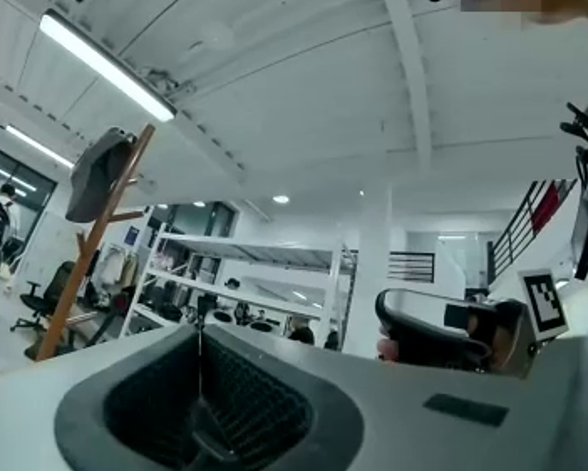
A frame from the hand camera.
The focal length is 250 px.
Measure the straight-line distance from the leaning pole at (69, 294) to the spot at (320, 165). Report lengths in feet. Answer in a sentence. I'd say 8.6 ft.
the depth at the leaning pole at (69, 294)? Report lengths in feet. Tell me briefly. Somewhere near 1.4 ft.
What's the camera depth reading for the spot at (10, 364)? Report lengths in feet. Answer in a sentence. It's roughly 4.2 ft from the lens.
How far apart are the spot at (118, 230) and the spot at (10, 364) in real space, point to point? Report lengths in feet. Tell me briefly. 13.4 ft
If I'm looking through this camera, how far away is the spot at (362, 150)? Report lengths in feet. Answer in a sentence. It's 7.9 ft away.
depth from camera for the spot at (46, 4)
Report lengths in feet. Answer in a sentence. It's roughly 2.5 ft from the lens.
